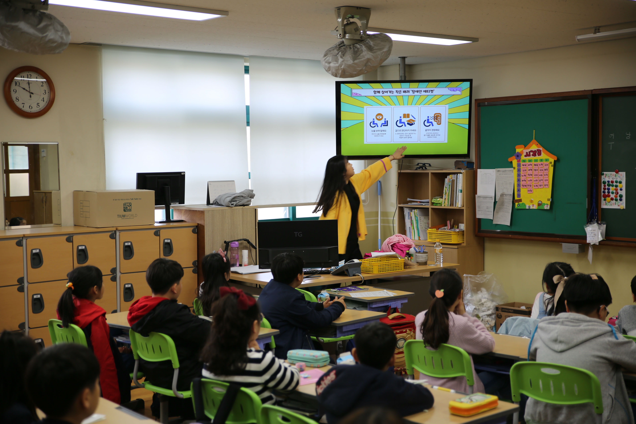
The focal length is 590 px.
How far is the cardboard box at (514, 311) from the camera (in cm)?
591.8
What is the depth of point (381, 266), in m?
4.699
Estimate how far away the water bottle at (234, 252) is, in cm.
553.9
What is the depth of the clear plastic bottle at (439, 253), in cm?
543.0
